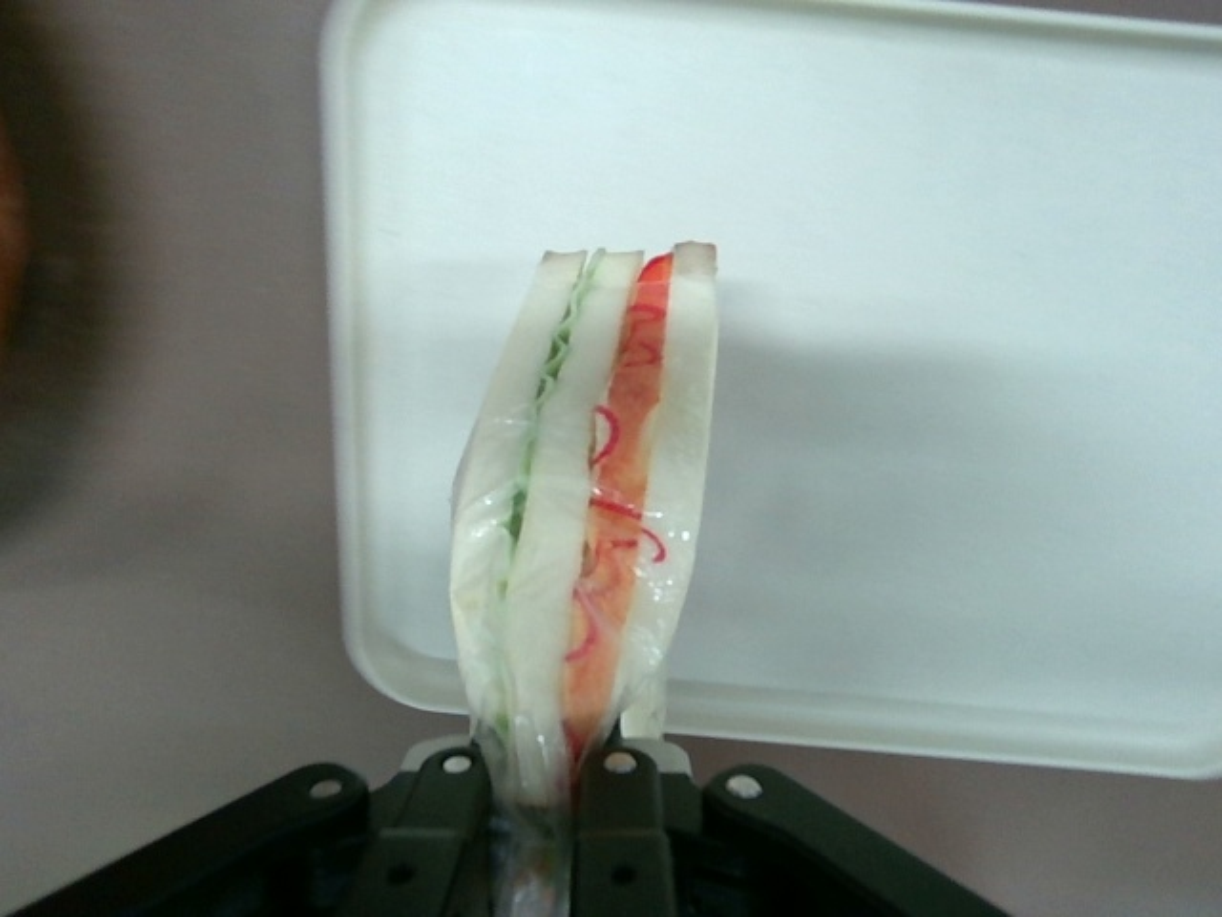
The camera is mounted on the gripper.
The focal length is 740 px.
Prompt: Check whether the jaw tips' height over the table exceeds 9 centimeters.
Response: Yes.

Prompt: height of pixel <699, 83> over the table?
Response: 0.0 centimeters.

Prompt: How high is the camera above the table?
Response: 25.9 centimeters.

